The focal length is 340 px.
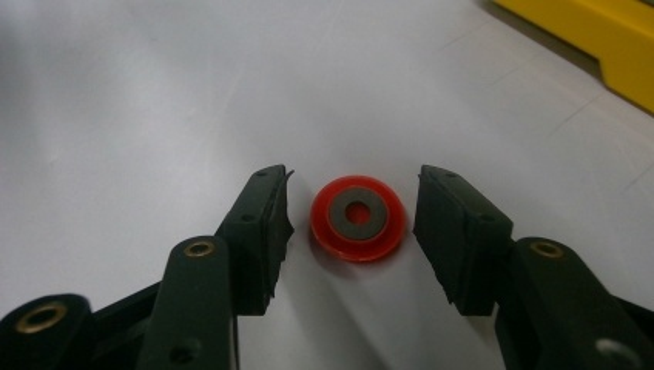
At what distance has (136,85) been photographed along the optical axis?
0.15 meters

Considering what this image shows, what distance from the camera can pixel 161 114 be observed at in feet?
0.45

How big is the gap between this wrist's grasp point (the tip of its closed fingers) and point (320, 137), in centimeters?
3.2

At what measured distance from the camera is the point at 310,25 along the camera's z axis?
0.16 m

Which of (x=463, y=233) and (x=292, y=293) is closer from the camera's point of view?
(x=463, y=233)

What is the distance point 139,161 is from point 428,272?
11.1cm

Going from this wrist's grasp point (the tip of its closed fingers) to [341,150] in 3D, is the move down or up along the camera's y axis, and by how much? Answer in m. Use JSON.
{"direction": "up", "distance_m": 0.019}

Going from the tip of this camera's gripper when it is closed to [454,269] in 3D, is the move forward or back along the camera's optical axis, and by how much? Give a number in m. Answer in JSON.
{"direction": "back", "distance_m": 0.037}

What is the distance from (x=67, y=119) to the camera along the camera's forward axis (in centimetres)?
13.9

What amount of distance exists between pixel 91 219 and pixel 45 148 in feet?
0.14

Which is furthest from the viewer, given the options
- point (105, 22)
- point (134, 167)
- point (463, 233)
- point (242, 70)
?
point (105, 22)

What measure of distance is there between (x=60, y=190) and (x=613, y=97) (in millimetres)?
215

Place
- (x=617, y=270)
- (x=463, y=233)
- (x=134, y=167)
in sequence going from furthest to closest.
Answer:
(x=134, y=167), (x=617, y=270), (x=463, y=233)

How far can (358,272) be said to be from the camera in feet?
0.34

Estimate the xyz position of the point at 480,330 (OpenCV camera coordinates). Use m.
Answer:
(0.043, 0.041, 0.093)

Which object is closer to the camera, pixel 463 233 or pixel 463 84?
pixel 463 233

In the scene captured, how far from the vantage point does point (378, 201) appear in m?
0.10

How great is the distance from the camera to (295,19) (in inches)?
6.53

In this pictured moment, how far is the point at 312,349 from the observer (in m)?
0.09

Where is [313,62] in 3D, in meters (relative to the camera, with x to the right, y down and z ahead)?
(-0.006, -0.055, 0.150)

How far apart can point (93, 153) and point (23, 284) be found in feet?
0.17

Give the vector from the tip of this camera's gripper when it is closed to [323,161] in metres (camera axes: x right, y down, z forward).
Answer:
(-0.010, -0.015, 0.011)

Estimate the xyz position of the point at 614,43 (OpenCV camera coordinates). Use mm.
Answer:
(108, -53, 125)

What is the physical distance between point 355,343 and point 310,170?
5.9 centimetres

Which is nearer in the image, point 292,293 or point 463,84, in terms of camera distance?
point 292,293

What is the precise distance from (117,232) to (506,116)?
14.8 centimetres

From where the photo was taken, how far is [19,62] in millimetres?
158
